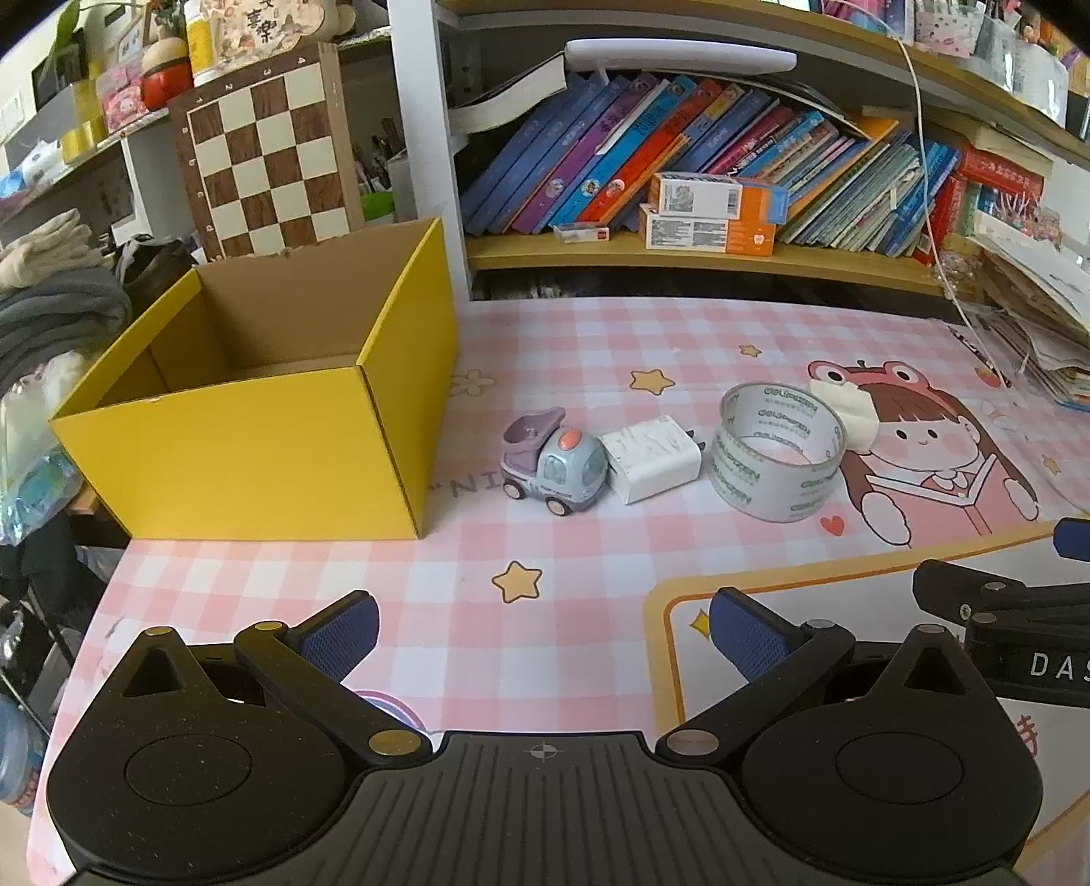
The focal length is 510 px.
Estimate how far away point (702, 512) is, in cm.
28.9
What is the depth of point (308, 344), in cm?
41.9
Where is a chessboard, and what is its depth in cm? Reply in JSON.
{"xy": [270, 157], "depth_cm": 30.2}
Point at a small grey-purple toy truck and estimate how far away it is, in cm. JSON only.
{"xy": [554, 469], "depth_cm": 27.5}
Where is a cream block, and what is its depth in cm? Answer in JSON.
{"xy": [855, 416], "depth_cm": 30.4}
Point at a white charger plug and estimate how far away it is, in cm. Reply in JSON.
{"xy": [651, 459], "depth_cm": 28.5}
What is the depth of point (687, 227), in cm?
47.5
